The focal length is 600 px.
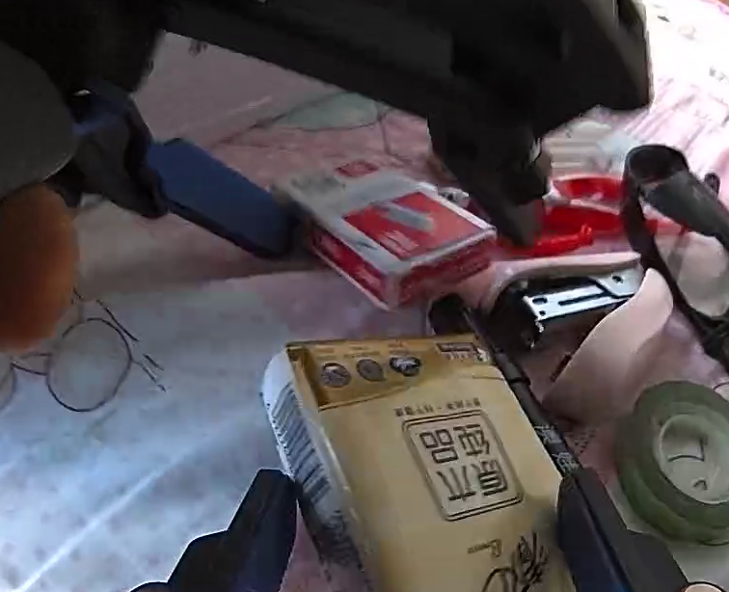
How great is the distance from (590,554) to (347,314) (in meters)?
0.10

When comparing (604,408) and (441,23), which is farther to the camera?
(604,408)

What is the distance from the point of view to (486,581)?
98 millimetres

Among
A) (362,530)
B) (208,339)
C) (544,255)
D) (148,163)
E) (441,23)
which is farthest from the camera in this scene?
(544,255)

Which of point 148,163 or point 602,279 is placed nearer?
point 148,163

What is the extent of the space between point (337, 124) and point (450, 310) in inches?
4.76

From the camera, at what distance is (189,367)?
0.508 ft

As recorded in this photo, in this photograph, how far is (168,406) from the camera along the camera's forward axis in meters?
0.15

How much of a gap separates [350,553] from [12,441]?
96 millimetres

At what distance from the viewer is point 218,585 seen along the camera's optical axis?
0.08 m

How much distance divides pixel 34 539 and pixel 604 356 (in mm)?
149

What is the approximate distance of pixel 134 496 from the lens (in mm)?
128

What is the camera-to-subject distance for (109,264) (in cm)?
17.7

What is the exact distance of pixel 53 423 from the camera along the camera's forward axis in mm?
138

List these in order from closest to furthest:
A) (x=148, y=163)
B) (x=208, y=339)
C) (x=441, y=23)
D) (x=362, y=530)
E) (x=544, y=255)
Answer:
(x=441, y=23)
(x=362, y=530)
(x=148, y=163)
(x=208, y=339)
(x=544, y=255)

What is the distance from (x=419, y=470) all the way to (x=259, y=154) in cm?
15.4

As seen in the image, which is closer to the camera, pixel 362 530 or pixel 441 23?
pixel 441 23

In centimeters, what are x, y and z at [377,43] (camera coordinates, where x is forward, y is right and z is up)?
(8.4, 0.1, 3.8)

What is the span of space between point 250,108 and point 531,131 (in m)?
0.16

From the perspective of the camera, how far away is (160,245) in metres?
0.18

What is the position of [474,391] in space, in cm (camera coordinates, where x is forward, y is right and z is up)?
(12.7, 2.4, -2.1)

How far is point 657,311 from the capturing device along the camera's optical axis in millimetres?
161

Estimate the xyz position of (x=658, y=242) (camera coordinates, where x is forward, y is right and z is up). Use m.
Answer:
(0.197, 0.106, 0.021)
